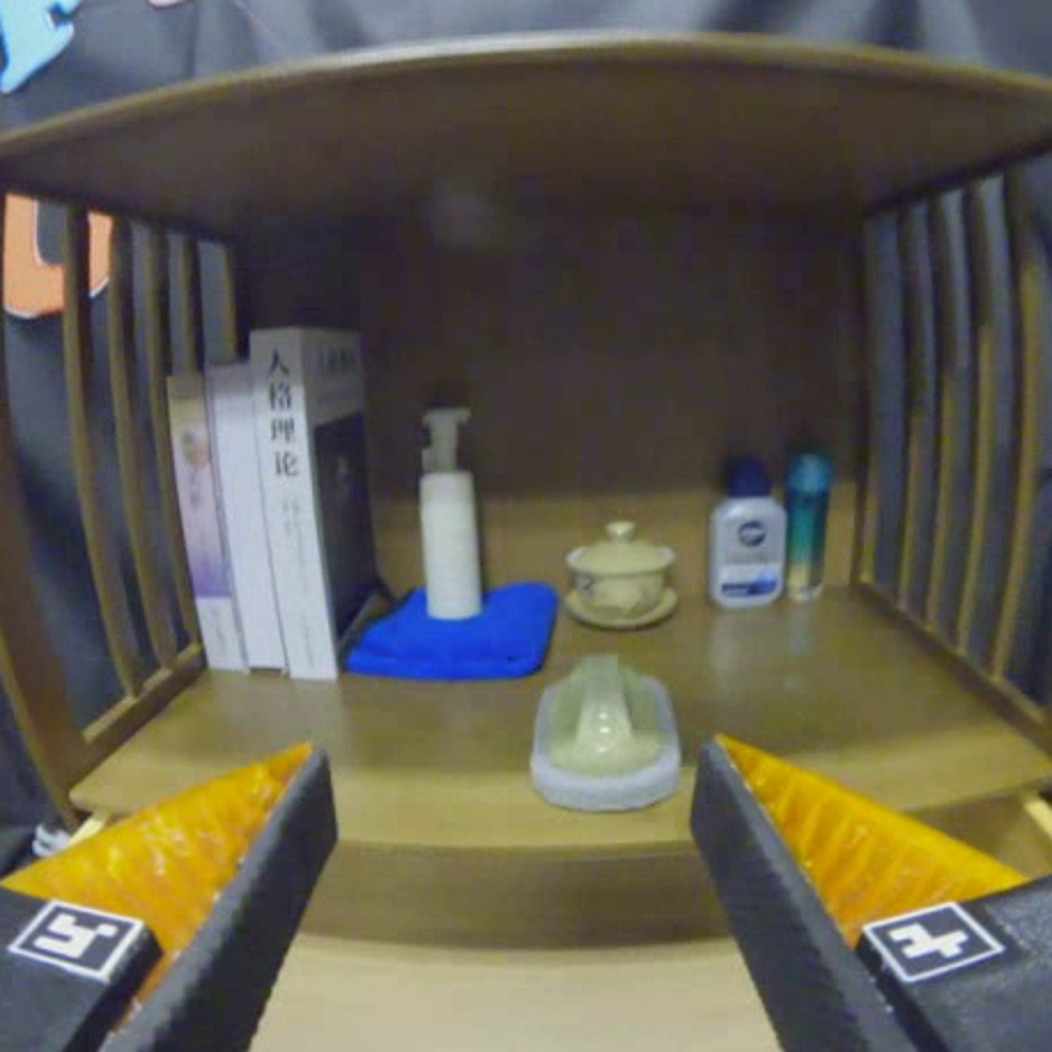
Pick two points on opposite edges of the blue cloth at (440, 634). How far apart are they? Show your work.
Physical size ≈ 13.7 cm
Edges: (362, 639), (552, 627)
Apparent size = √((552 - 362)² + (639 - 627)²) = 190 px
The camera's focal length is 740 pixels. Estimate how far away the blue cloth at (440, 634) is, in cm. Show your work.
Distance from the camera = focal length · physical size / apparent size = 740 · 13.7 / 190 = 53.4 cm
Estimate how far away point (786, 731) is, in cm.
38.2
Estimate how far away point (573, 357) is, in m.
0.590
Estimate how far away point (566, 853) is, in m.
0.293
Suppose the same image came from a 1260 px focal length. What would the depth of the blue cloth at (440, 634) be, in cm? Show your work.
Distance from the camera = focal length · physical size / apparent size = 1260 · 13.7 / 190 = 90.9 cm
